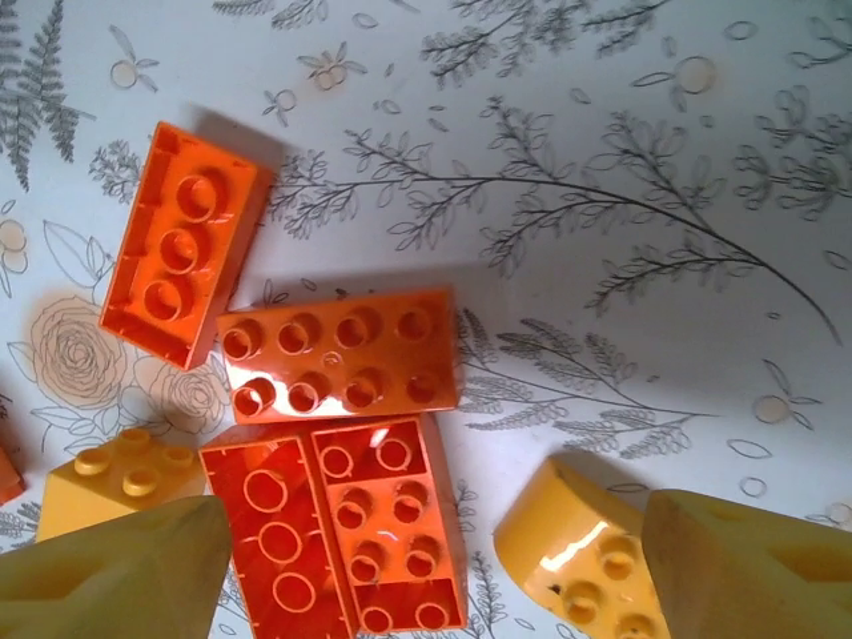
**Question:** Compare the orange-red brick at pixel (x=394, y=527) and the darker twin at pixel (x=273, y=533): which one is closer to the gripper's fingertips?
**Answer:** orange-red brick

**Question:** Along the horizontal axis of the image, is the darker twin at pixel (x=273, y=533) left or right of the rounded yellow brick at pixel (x=571, y=558)?
**Answer:** left

**Question:** Based on this camera view, which vertical direction (down or up) decreases the gripper's distance from the rounded yellow brick at pixel (x=571, y=558)?
**Answer:** down

